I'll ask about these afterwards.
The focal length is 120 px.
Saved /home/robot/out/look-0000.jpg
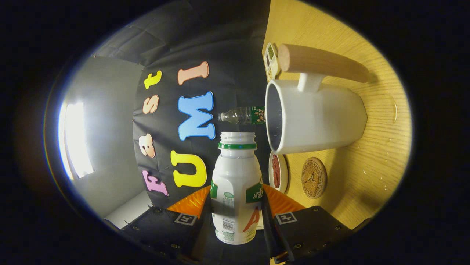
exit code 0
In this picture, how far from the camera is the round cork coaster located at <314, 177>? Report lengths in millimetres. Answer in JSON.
{"result_mm": 158}

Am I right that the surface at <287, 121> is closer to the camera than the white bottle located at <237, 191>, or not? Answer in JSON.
{"result": true}

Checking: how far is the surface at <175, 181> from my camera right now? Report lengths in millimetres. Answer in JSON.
{"result_mm": 840}

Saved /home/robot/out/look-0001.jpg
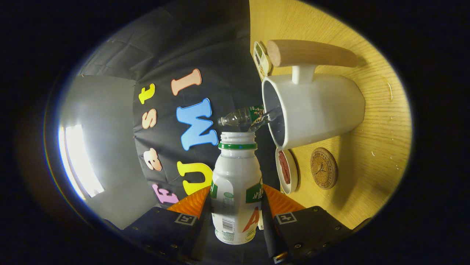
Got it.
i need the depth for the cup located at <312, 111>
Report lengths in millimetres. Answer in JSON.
{"result_mm": 71}

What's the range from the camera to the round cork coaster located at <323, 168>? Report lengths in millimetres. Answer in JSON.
{"result_mm": 154}

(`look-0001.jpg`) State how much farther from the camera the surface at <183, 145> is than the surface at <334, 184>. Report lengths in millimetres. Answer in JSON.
{"result_mm": 708}

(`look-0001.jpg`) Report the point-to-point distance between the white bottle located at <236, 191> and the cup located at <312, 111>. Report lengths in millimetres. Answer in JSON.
{"result_mm": 94}

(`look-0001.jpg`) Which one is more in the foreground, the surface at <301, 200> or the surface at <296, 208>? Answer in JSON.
{"result": "surface at <296, 208>"}

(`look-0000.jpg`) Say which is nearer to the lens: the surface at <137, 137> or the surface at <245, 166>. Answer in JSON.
{"result": "surface at <245, 166>"}

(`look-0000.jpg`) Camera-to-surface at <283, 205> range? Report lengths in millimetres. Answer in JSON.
{"result_mm": 84}

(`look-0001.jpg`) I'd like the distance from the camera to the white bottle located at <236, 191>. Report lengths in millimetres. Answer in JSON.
{"result_mm": 94}

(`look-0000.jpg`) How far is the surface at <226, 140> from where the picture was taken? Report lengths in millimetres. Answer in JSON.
{"result_mm": 106}

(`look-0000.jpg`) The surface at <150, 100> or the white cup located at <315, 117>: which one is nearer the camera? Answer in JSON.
{"result": "white cup located at <315, 117>"}

